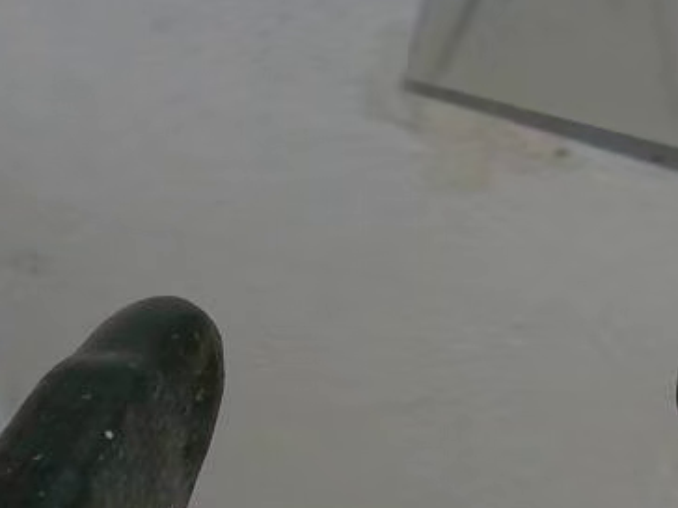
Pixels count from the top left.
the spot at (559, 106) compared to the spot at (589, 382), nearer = spot at (559, 106)
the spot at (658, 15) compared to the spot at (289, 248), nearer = spot at (658, 15)
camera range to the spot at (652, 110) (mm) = 405
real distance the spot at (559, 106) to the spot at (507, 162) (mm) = 42
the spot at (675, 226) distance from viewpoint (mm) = 432
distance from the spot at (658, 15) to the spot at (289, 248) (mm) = 243
